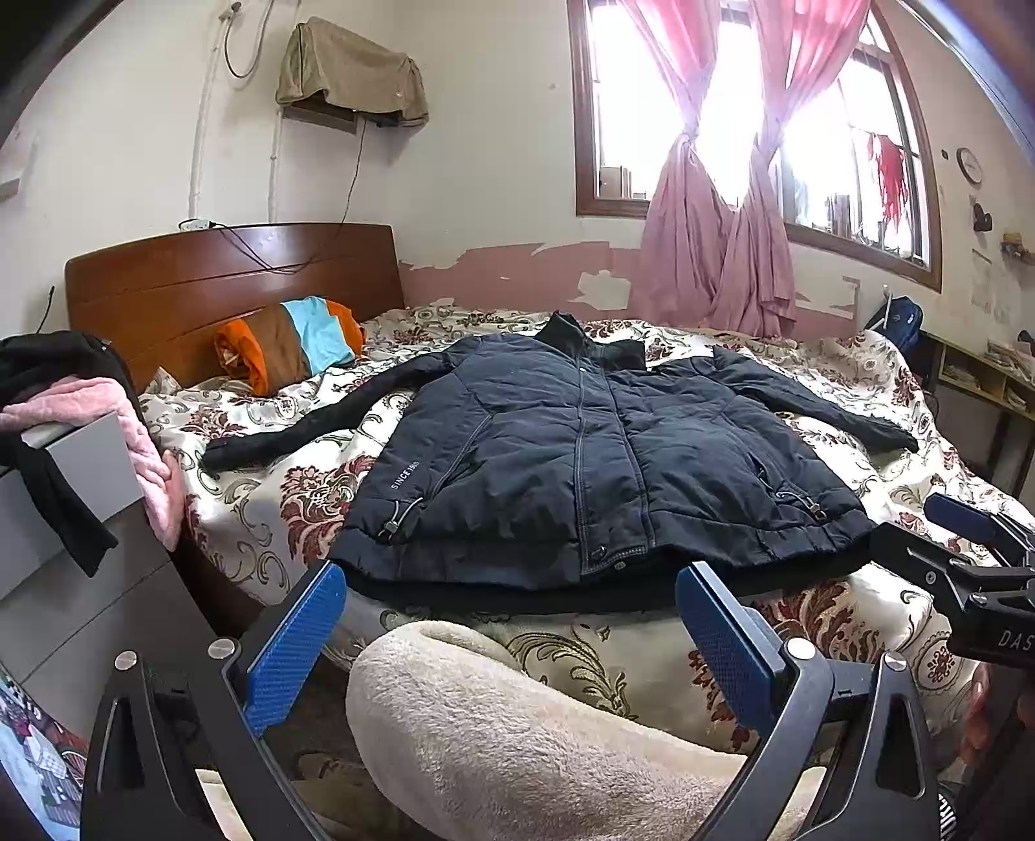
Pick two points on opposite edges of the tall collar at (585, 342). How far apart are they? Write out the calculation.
Physical size ≈ 22.6 cm
Edges: (544, 326), (645, 365)
Apparent size = sqrt((645 - 544)^2 + (365 - 326)^2) = 108 px
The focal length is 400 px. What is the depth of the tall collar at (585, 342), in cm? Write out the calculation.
Depth = focal length * physical size / apparent size = 400 * 22.6 / 108 = 83.7 cm
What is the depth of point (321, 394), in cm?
87.0
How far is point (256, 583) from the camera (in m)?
0.360
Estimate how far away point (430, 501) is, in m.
0.333
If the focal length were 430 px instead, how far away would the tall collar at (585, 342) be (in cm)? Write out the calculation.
Depth = focal length * physical size / apparent size = 430 * 22.6 / 108 = 90.0 cm
